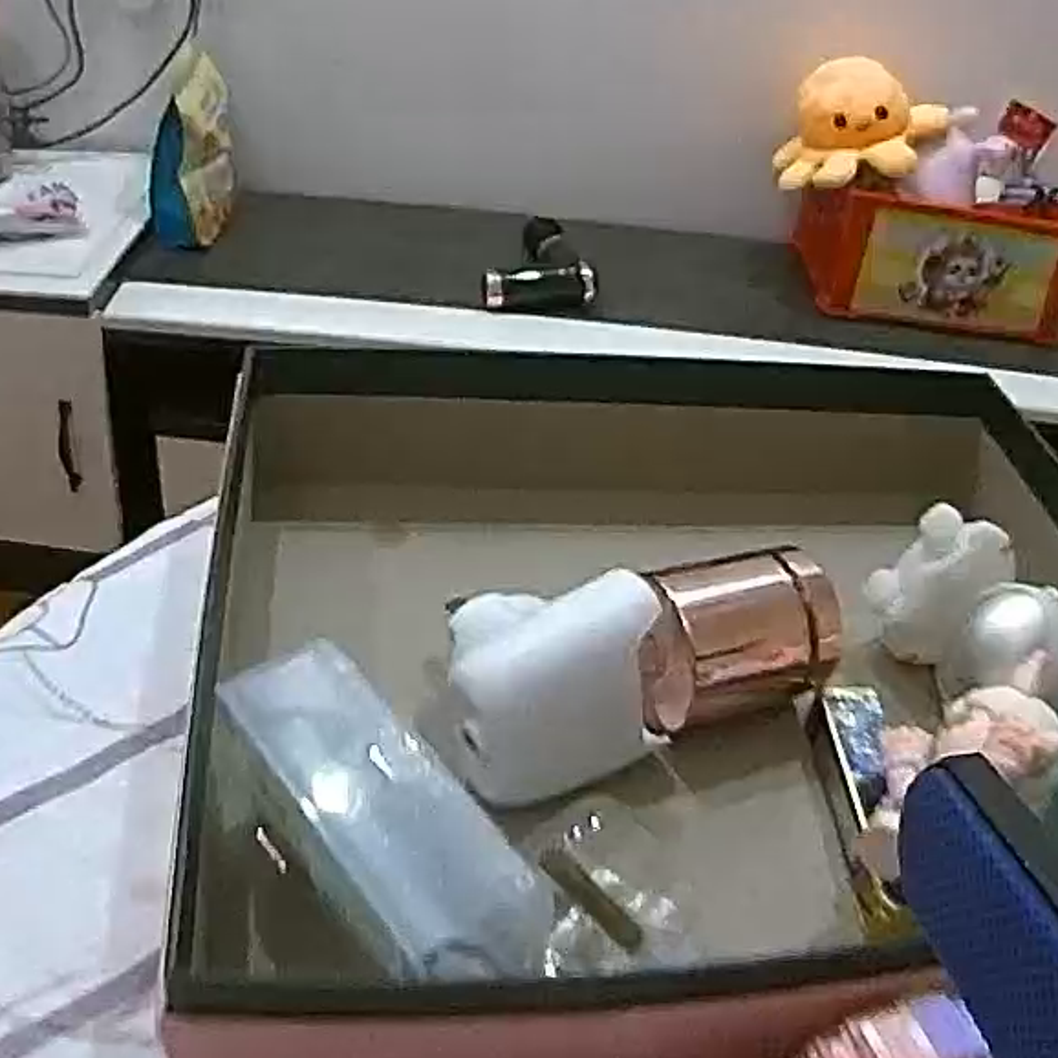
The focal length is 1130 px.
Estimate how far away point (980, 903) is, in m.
0.087
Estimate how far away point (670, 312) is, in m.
1.226
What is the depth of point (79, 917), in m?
0.252
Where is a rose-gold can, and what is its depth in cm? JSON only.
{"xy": [740, 636], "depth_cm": 29.3}
